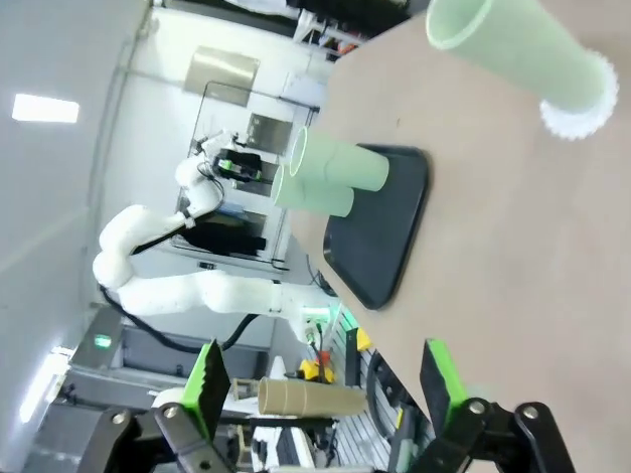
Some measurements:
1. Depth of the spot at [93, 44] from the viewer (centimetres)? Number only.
262.5
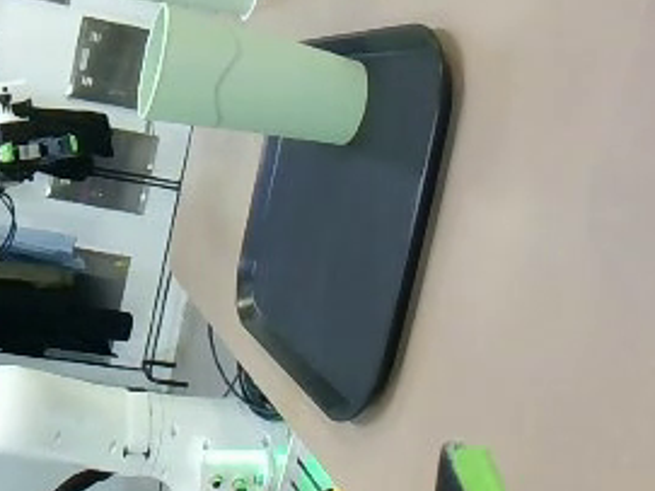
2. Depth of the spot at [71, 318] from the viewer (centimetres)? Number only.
415.0
